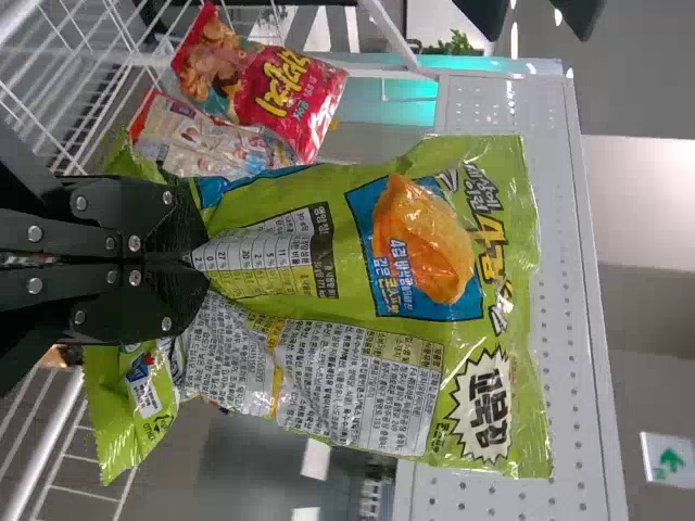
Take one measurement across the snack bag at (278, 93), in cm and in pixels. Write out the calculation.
True span ≈ 22.3 cm
Edges: (182, 44), (331, 120)
Span in the image = √((331 - 182)² + (120 - 44)²) = 167 px
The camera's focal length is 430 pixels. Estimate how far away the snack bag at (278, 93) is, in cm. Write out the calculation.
Distance from the camera = focal length · true span / span in the image = 430 · 22.3 / 167 = 57.4 cm
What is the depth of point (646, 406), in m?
2.097
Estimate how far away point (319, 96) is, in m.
0.583
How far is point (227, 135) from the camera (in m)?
0.532
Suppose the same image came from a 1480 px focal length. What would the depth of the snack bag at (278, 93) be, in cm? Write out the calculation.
Distance from the camera = focal length · true span / span in the image = 1480 · 22.3 / 167 = 197.6 cm
